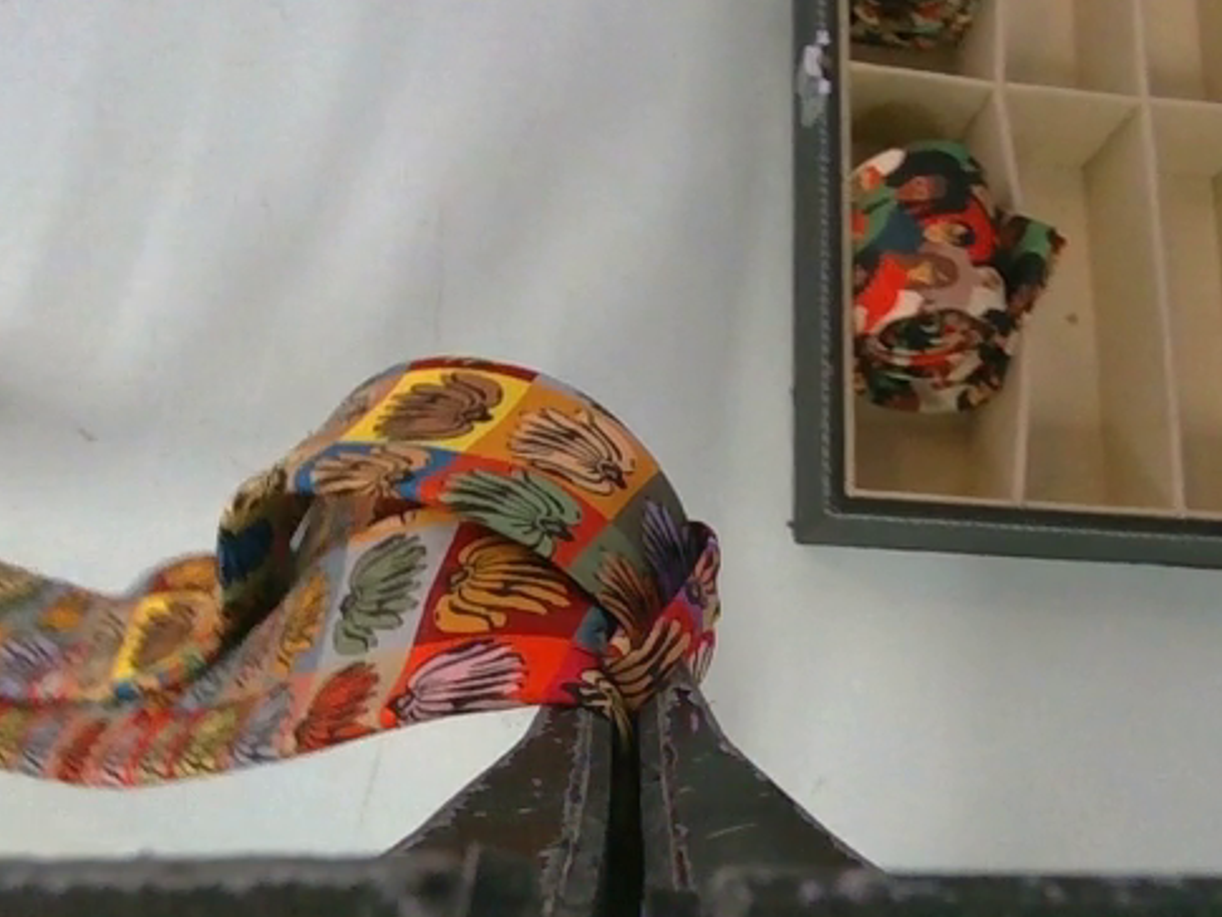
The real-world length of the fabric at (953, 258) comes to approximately 9.4 cm.
